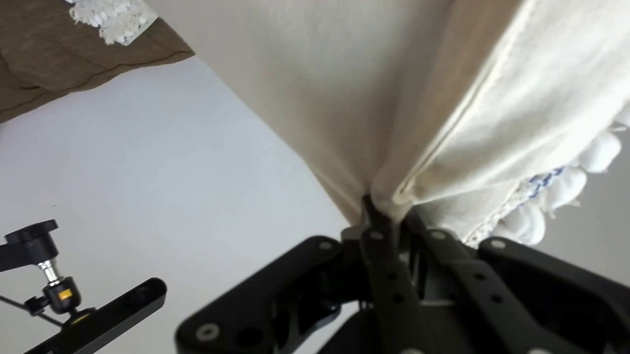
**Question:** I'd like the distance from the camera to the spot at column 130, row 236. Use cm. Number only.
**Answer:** 113.8

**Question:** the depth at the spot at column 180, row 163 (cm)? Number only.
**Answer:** 104.7

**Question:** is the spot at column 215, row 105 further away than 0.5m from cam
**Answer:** yes

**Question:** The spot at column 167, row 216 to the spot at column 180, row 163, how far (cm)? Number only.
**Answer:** 17.6

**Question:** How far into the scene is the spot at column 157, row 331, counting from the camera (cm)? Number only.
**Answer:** 120.6

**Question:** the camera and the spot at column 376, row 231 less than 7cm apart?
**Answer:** no

